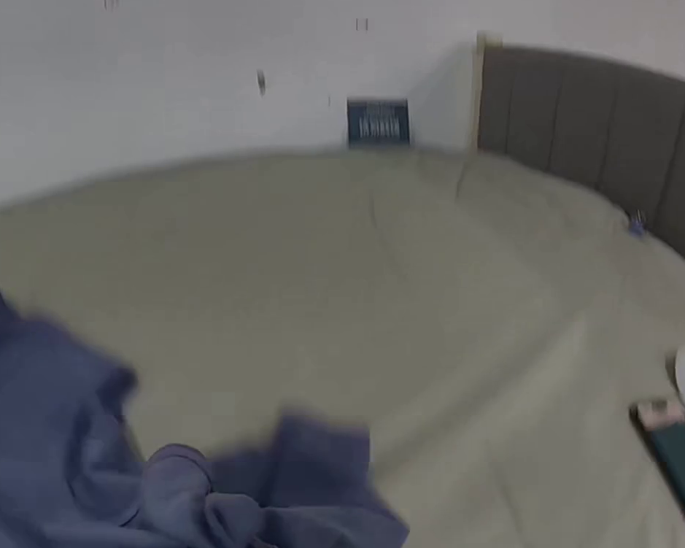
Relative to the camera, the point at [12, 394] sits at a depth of 239 millimetres.
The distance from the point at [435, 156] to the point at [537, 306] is 627 millimetres.
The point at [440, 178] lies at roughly 773 millimetres from the camera.
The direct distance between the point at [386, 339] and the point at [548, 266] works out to 265 millimetres.
